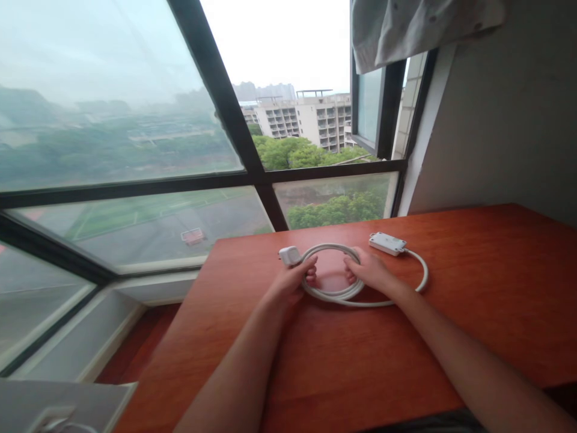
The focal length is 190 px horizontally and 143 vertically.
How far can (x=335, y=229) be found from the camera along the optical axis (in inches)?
23.80

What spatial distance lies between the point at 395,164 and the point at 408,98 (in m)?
0.310

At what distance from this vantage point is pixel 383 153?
638 mm

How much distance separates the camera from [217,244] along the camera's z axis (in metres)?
0.621

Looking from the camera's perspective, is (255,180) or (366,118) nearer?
(255,180)

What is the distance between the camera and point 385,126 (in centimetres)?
56.7

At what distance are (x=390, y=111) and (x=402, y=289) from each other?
0.663 m

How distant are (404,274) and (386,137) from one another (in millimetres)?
579

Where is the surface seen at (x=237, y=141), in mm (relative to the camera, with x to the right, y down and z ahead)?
(-139, -284, 579)

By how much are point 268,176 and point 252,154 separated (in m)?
0.097

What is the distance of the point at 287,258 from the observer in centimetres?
38.8

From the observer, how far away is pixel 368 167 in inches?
24.50

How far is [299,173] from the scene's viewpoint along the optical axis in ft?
2.120

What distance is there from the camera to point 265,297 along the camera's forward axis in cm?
34.2

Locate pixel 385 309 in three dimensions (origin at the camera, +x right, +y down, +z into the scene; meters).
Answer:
(0.182, 0.235, 0.336)

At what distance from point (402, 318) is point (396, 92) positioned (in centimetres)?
76.3

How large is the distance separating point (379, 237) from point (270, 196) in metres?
0.441

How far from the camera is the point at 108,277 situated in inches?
51.10

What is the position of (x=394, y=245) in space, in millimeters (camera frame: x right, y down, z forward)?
(263, 97, 435)

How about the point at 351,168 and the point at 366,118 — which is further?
the point at 366,118
